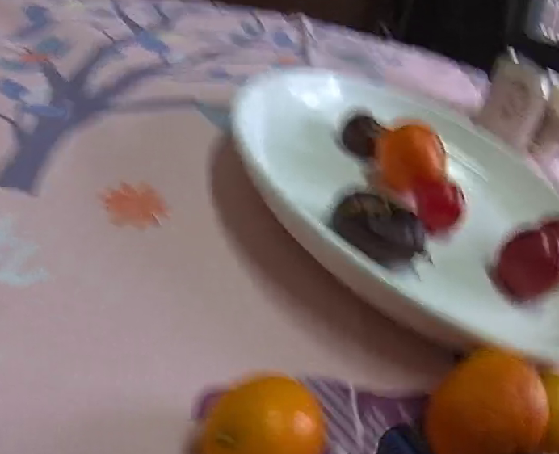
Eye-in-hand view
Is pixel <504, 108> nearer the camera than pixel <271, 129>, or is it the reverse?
pixel <271, 129>
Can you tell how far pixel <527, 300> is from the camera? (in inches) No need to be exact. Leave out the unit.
10
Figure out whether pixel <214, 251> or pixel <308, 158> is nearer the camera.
pixel <214, 251>
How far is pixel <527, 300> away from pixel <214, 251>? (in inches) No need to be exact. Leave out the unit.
7
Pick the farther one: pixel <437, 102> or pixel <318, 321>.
pixel <437, 102>
